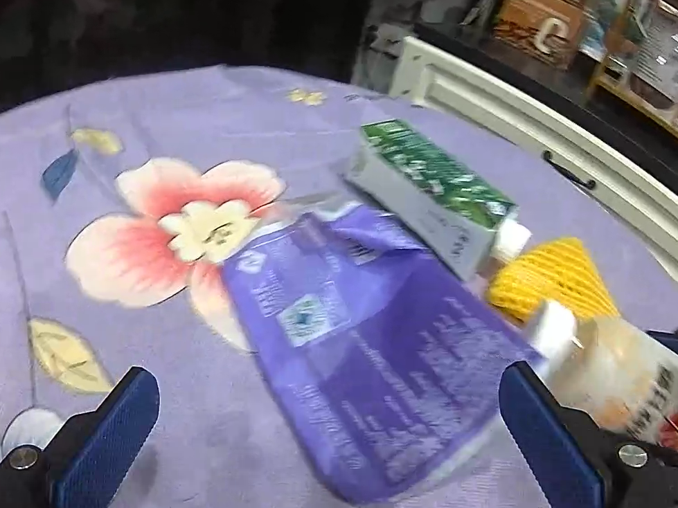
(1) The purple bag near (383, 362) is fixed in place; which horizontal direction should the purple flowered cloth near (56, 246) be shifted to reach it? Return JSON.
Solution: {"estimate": "right"}
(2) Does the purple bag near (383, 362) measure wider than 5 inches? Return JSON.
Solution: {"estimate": false}
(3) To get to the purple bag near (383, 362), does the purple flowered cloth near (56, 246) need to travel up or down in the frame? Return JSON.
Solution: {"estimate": "down"}
